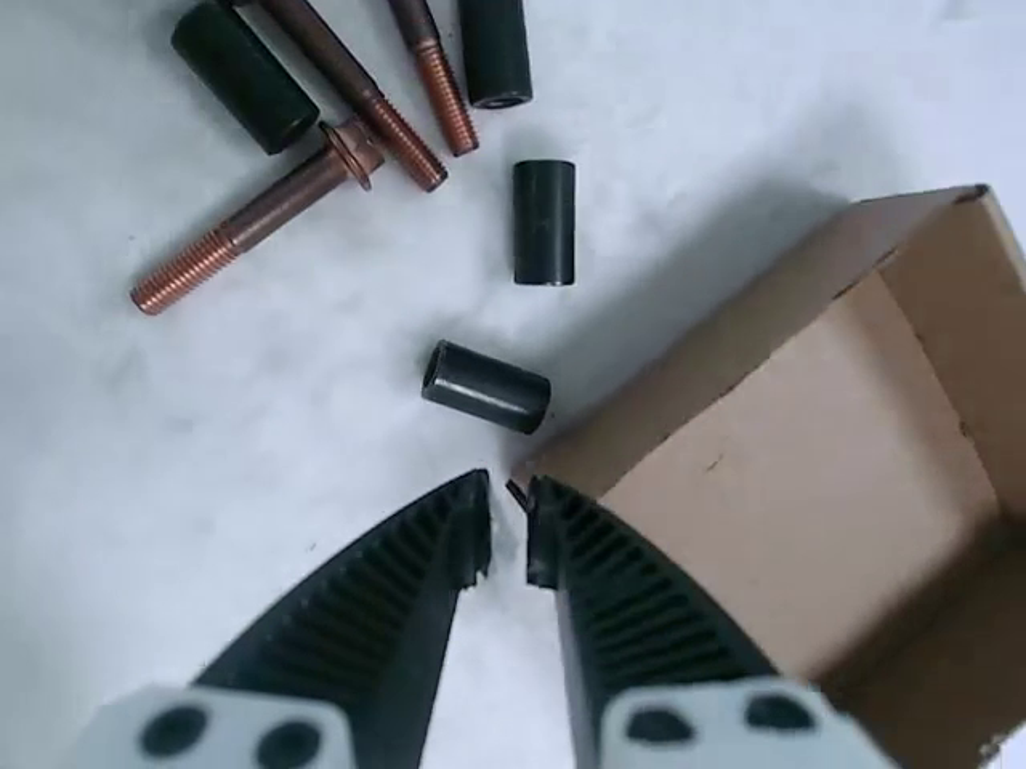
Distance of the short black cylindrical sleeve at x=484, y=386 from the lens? The depth is 20.1 centimetres.
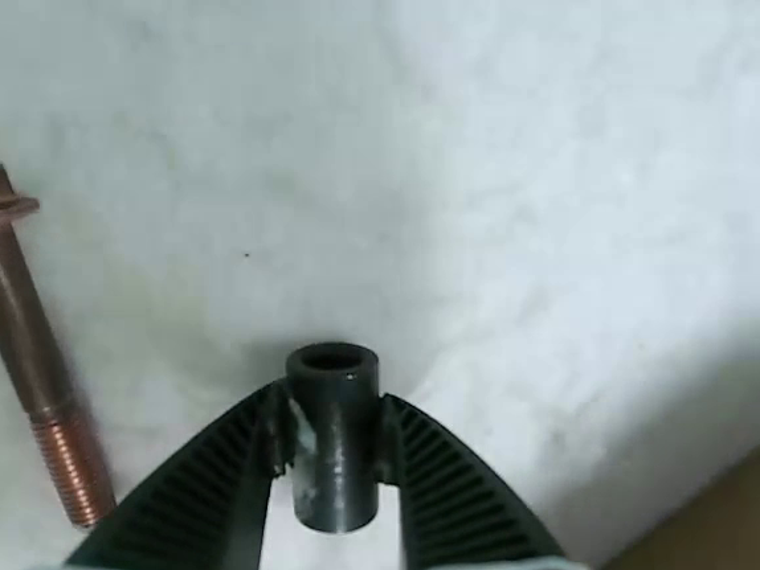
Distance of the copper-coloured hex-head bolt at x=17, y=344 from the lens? The depth is 12.1 centimetres.
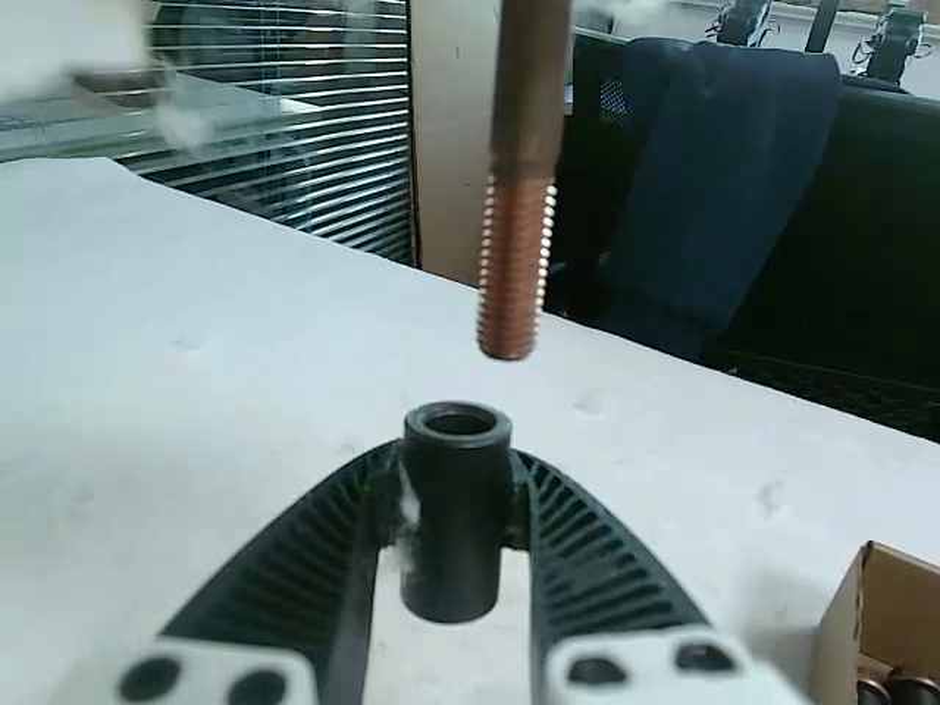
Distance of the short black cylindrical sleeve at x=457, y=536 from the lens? The depth is 12.1 centimetres.
